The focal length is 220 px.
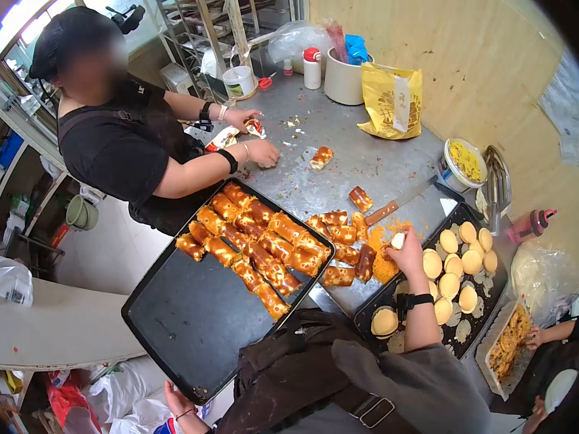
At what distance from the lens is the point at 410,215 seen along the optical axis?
0.64 metres

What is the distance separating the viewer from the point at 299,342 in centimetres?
38.8

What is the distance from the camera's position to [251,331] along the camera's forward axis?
517mm

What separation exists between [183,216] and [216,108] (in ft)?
1.26

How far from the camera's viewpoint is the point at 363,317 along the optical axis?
531mm

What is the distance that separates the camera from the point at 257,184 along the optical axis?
71.1 cm

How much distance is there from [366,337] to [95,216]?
7.365ft

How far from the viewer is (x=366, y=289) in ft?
1.90

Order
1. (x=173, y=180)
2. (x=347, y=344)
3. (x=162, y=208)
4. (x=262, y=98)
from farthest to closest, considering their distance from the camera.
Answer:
1. (x=262, y=98)
2. (x=162, y=208)
3. (x=173, y=180)
4. (x=347, y=344)

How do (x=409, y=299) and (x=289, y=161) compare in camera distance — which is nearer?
(x=409, y=299)

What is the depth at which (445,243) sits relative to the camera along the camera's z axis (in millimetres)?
588

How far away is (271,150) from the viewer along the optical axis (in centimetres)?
66.5

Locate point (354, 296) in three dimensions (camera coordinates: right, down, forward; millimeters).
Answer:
(183, 219, 572)

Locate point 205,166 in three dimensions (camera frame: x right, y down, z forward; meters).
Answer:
(-0.207, -0.126, 0.516)

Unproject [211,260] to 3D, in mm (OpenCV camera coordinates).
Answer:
(-223, 124, 601)

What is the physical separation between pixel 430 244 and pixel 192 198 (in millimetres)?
758

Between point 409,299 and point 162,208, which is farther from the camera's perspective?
point 162,208

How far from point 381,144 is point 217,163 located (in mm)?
582

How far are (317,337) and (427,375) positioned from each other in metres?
0.24

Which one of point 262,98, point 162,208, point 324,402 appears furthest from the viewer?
point 262,98

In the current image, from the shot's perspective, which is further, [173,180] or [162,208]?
[162,208]

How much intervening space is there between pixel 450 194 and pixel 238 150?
75.2 centimetres

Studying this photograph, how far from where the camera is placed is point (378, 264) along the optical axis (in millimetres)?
572
